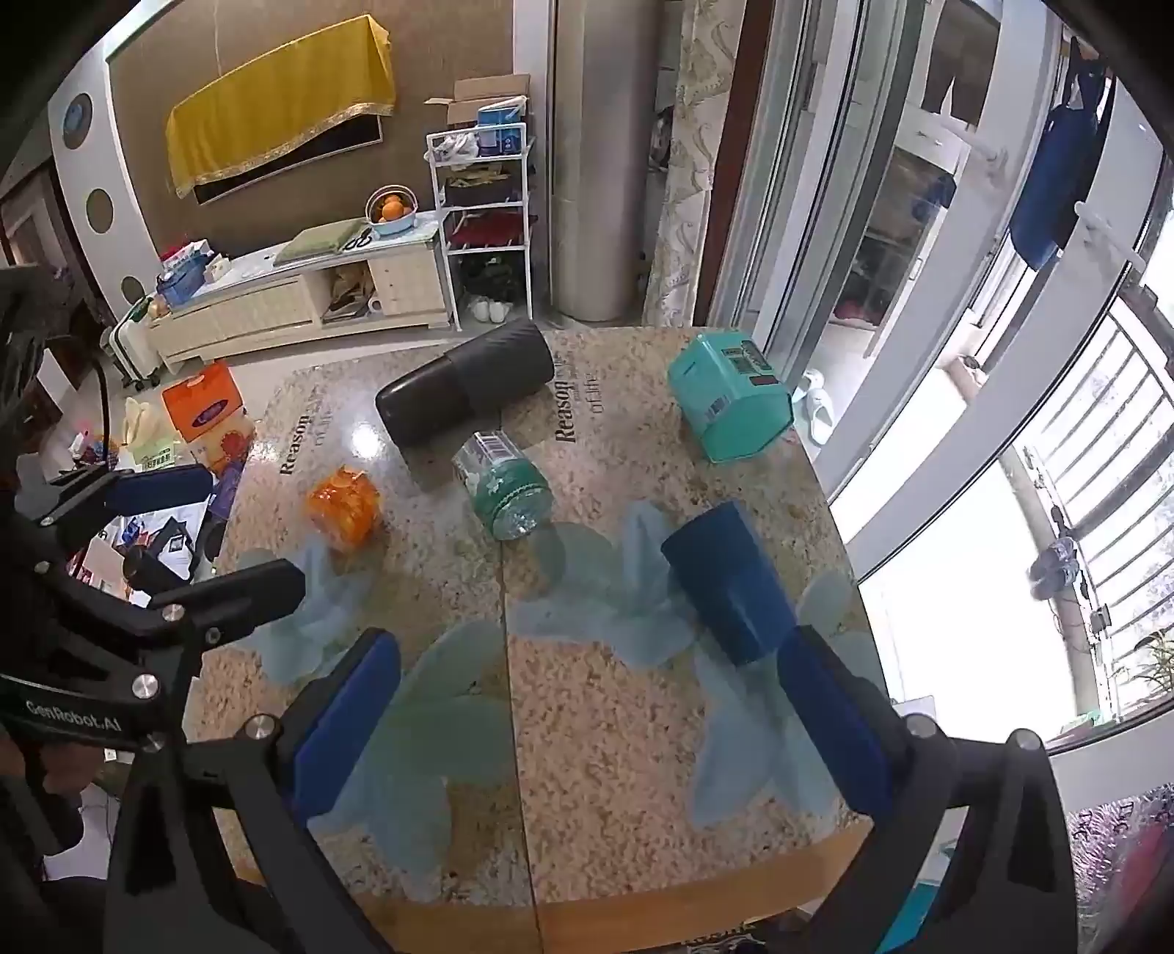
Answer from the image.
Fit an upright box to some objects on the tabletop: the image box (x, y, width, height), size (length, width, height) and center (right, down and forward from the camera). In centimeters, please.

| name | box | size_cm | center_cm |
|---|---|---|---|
| orange plastic package | [306, 465, 73, 87] | [6.0, 5.2, 6.4] | [-21.1, 3.2, 36.2] |
| green glass jar | [453, 432, 100, 109] | [8.3, 5.7, 6.5] | [-7.3, 1.3, 37.9] |
| teal green box | [668, 331, 125, 131] | [10.4, 9.1, 9.9] | [13.7, -7.3, 42.4] |
| black cylindrical bottle | [375, 318, 179, 129] | [17.2, 6.0, 7.6] | [-11.9, -8.1, 43.6] |

